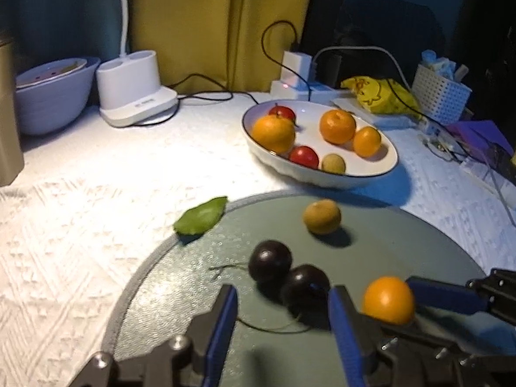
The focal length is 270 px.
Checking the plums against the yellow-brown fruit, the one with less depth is the plums.
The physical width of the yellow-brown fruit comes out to 0.029 m.
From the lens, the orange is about 0.139 m away.
